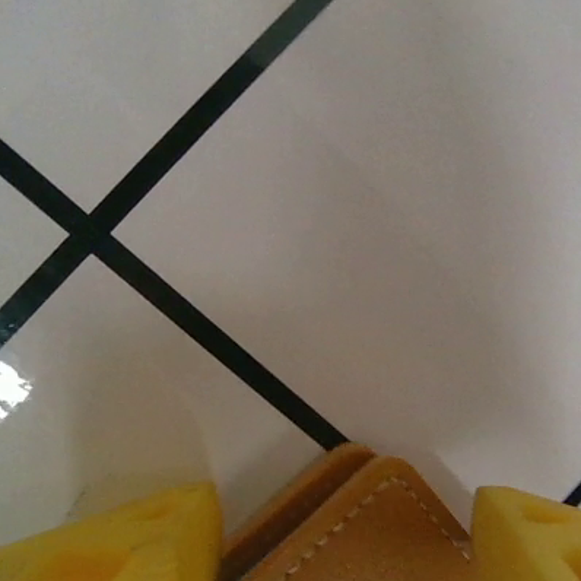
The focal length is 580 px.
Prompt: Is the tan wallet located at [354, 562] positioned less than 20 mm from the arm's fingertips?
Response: yep

